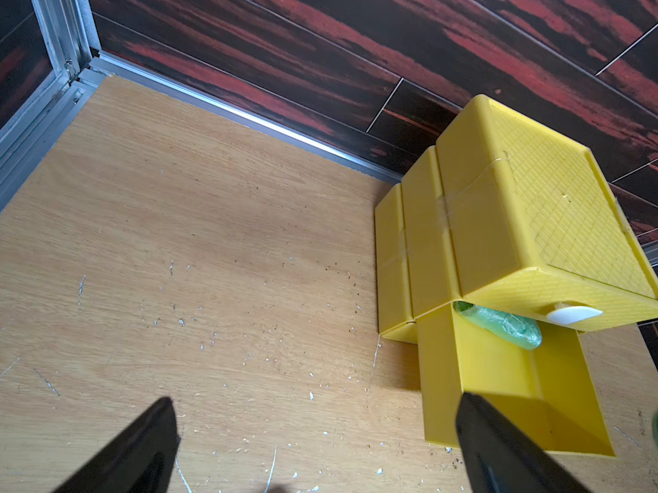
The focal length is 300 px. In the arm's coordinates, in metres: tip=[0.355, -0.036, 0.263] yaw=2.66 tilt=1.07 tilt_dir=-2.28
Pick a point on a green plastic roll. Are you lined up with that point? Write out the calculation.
Green plastic roll: pixel (517, 329)
Spot straight below the gripper: (215, 430)
Offset right in the image ≈ 0.299 m
Offset up in the image ≈ 0.091 m
Image right, in the arm's axes = (cos(yaw), sin(yaw)) = (cos(2.66), sin(2.66)) = (-0.886, 0.463)
Image up, in the arm's axes = (-sin(yaw), cos(yaw)) = (-0.463, -0.886)
Move = offset right × image right + offset up × image up = 0.299 × (-0.886, 0.463) + 0.091 × (-0.463, -0.886) = (-0.307, 0.058) m
New position = tip + move = (0.355, -0.036) + (-0.307, 0.058) = (0.048, 0.022) m
Distance to move = √((-0.307)² + 0.058²) = 0.312 m
Lined up (within 0.02 m)? 0.312 ≥ 0.02, so no
